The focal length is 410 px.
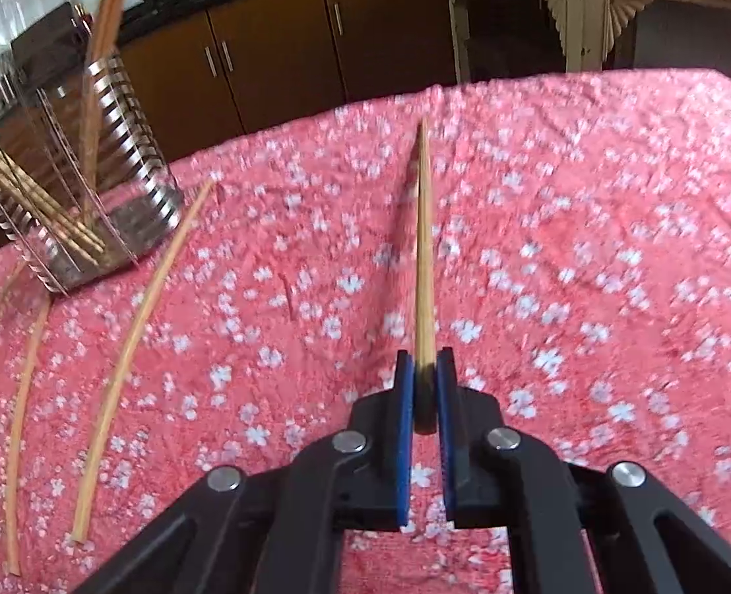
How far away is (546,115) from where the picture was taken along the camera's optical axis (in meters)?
0.28

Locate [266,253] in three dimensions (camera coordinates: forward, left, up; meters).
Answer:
(0.228, 0.057, 0.024)

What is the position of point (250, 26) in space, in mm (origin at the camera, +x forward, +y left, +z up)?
(1029, 394, 822)

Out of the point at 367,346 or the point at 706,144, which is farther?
the point at 706,144

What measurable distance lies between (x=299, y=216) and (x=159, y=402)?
13.6 cm

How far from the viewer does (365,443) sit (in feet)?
0.25

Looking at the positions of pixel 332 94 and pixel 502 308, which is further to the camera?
pixel 332 94

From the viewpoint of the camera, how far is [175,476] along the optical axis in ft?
0.48

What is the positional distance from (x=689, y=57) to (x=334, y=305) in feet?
4.78

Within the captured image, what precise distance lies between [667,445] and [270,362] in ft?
0.55

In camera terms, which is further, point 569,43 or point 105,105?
point 569,43

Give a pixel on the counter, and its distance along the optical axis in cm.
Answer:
(689, 295), 14.7 cm

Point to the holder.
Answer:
[97, 176]

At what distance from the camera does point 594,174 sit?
8.64 inches

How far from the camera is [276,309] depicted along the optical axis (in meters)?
0.20

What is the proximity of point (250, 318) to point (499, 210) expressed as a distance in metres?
0.15

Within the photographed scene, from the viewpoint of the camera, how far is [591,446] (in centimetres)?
12.1

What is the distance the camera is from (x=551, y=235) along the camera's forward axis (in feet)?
0.63

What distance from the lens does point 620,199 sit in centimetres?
20.0
